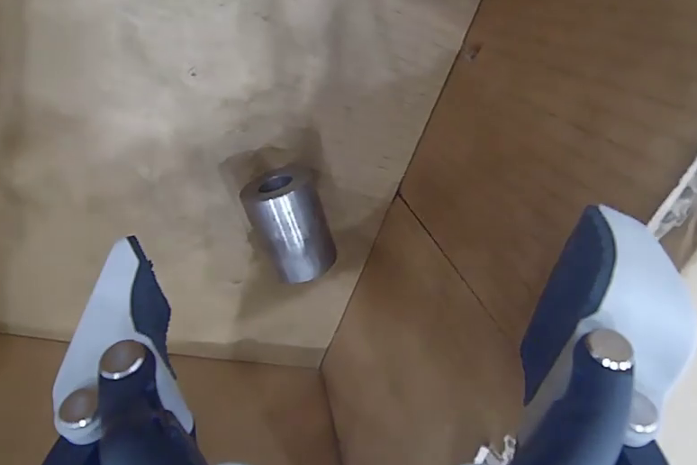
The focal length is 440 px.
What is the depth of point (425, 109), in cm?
24.0
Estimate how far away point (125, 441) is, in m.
0.07
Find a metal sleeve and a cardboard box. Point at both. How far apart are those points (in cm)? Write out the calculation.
Metal sleeve: pixel (288, 231), depth ≈ 21.4 cm
Cardboard box: pixel (620, 35), depth ≈ 14.4 cm
Difference in the image plane ≈ 14.6 cm
Depth difference = 21.4 − 14.4 = 7.0 cm
Straight-line distance = √(difference in the image plane² + depth difference²) = √(14.6² + 7.0²) = 16.2 cm
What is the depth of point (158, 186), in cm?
22.0
